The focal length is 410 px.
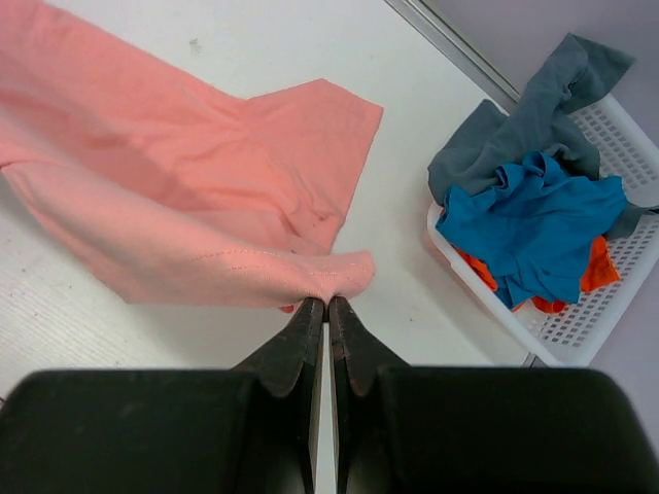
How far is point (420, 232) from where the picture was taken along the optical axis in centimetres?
55.5

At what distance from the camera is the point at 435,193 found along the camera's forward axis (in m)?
0.43

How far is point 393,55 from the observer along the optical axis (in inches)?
23.14

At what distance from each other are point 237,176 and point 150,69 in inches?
6.64

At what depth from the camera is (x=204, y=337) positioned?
18.21 inches

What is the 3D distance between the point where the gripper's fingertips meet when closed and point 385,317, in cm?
38.8

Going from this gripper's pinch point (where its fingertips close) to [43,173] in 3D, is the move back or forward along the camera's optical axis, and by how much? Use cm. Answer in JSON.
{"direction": "forward", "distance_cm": 7.3}

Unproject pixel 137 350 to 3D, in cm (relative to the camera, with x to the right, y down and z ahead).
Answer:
(-20.7, 11.6, 44.3)

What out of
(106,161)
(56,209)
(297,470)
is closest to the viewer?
(297,470)

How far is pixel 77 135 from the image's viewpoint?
0.45 m

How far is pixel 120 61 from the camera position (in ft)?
1.58

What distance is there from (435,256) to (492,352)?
154mm

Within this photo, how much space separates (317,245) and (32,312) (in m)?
0.32

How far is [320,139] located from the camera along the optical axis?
53.6 centimetres

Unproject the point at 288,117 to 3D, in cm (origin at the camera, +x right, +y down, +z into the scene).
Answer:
(-4.8, -16.6, 52.8)

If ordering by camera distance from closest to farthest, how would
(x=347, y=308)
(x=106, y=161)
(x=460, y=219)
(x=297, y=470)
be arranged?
1. (x=297, y=470)
2. (x=347, y=308)
3. (x=460, y=219)
4. (x=106, y=161)

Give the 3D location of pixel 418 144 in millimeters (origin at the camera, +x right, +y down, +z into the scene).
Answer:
(132, -143, 576)

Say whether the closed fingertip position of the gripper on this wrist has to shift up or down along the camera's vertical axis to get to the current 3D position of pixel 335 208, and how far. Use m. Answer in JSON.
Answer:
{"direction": "up", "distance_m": 0.069}

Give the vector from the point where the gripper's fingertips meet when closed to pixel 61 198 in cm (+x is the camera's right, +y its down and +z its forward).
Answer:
(-14.5, -4.7, 7.1)

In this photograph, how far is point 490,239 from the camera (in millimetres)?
500

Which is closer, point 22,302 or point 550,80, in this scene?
point 22,302

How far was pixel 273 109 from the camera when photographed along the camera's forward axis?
52.4 centimetres

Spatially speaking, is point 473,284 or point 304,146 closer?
point 473,284

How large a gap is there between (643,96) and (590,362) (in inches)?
14.20

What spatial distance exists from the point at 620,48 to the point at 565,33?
0.223 ft

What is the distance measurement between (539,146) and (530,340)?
9.25 inches

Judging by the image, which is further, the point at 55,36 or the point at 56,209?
the point at 55,36
